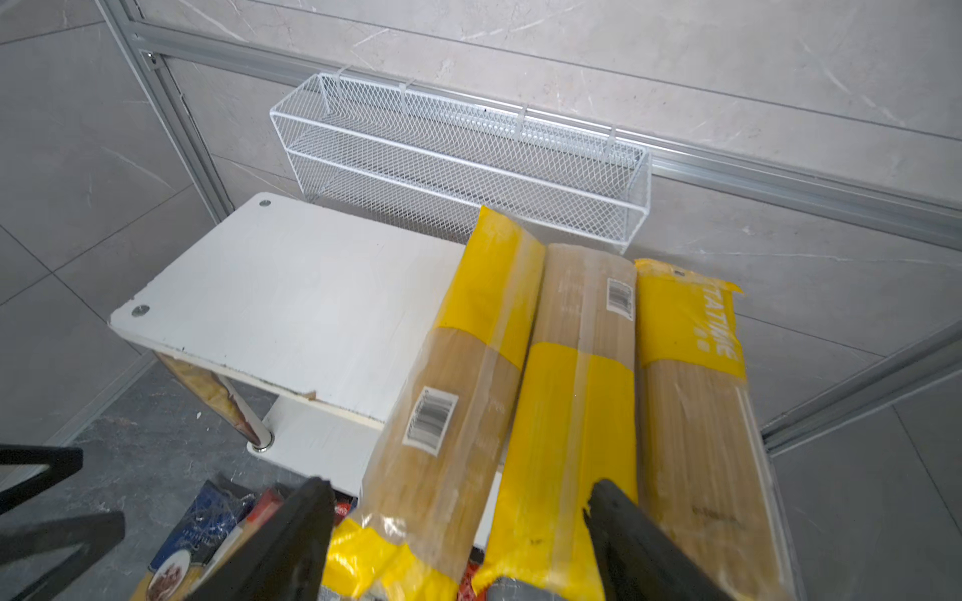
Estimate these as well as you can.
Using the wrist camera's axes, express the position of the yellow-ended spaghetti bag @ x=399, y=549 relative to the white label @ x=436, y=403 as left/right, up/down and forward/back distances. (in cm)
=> 1.6 to the left, 5.7 down, 4.3 back
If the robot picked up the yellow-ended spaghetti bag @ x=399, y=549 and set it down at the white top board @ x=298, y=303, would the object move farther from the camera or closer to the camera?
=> farther
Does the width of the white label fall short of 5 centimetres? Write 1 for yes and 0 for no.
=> 1
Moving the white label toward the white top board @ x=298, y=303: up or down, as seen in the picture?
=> up
